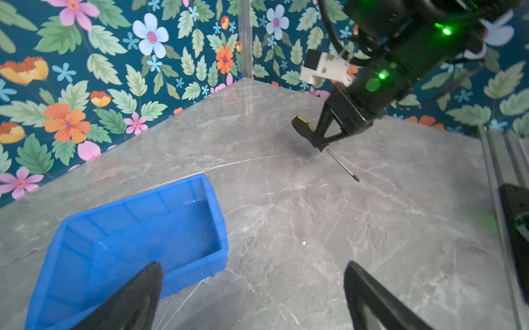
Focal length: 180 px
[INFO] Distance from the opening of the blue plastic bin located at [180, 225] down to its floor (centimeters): 5.7
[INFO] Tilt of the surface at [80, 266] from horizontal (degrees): 85
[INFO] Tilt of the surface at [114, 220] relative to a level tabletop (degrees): 83
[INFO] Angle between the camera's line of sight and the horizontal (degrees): 43
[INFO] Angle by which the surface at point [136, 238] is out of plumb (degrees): 89
